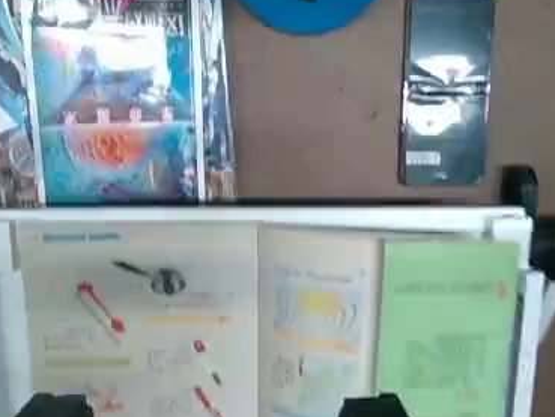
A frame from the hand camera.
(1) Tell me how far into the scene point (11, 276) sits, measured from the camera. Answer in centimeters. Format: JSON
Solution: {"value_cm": 40.2}
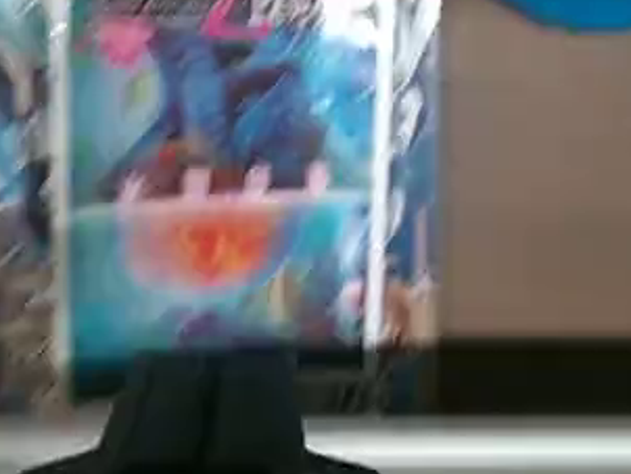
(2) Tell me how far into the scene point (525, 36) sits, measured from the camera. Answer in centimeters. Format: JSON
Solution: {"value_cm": 36.3}
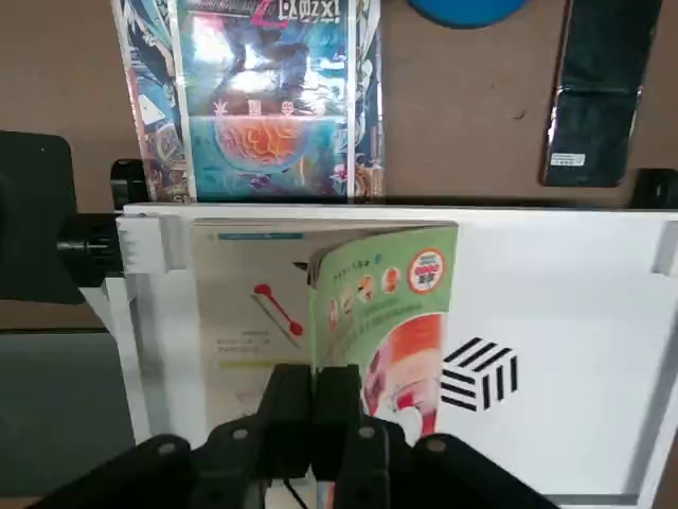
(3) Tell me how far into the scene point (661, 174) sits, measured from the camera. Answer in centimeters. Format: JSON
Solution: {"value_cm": 36.0}
